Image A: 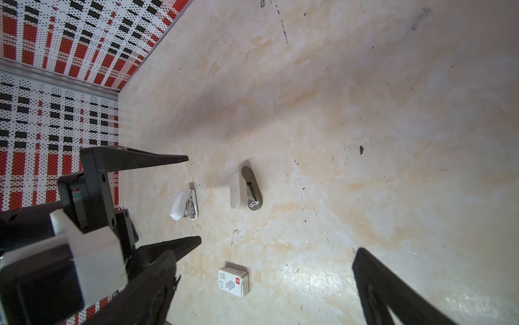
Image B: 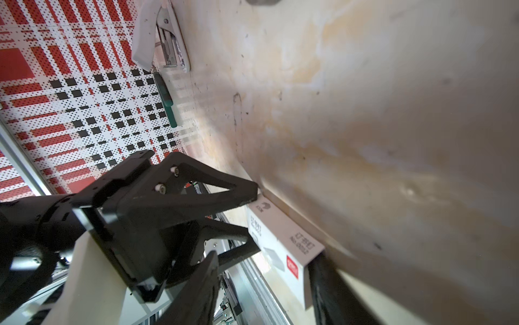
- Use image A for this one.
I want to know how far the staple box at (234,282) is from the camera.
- 294 mm
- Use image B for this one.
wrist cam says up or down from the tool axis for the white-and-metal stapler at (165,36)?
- Up
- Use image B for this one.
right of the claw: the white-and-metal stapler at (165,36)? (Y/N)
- N
